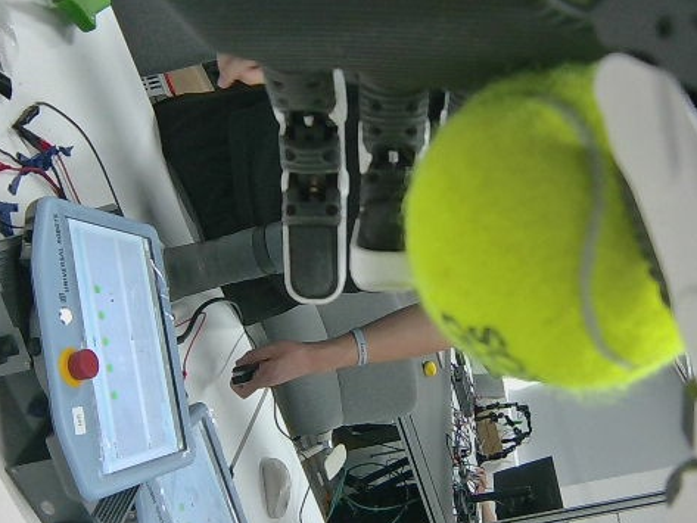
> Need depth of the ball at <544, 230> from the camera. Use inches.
Roughly 4.0 in.
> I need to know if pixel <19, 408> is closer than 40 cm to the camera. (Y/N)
N.
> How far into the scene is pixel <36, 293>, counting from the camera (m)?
Roughly 0.630 m.
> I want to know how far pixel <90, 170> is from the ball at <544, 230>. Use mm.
Roughly 898 mm.
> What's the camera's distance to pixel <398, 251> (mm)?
Roughly 200 mm.
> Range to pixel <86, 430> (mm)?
Roughly 635 mm.
